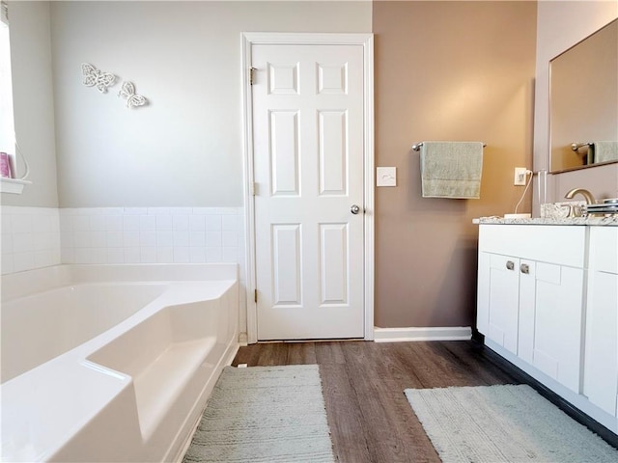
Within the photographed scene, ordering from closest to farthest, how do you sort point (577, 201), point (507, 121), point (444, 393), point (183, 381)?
point (183, 381) < point (444, 393) < point (577, 201) < point (507, 121)

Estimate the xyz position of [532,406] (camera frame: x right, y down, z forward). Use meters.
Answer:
(0.99, 0.78, 1.18)

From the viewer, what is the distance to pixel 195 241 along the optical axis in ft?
5.88

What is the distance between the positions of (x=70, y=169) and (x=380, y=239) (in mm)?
2100

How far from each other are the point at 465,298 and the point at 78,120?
2844 millimetres

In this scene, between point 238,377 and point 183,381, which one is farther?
point 238,377

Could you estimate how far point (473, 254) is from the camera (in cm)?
186

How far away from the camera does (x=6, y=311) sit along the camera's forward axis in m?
1.22

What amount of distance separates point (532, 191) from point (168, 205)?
2.48 metres

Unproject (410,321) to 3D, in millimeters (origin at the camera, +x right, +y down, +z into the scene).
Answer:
(711, 630, 1856)

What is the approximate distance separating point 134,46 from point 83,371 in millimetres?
1922

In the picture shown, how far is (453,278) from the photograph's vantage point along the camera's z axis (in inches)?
73.1

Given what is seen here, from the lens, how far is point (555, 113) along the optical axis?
1671 millimetres

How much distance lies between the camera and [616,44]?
1.35 meters

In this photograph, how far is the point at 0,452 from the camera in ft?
1.48

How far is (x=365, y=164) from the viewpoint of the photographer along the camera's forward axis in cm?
178

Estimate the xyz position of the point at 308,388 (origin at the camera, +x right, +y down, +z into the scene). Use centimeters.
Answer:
(0, 78, 132)

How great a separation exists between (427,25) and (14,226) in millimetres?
2744

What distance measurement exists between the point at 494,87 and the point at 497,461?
2.07 m

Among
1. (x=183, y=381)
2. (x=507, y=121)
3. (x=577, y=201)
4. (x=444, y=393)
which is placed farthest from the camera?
(x=507, y=121)

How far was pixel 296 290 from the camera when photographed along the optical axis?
1816 mm

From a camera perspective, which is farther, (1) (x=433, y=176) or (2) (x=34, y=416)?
(1) (x=433, y=176)

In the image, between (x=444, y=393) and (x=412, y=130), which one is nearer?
(x=444, y=393)
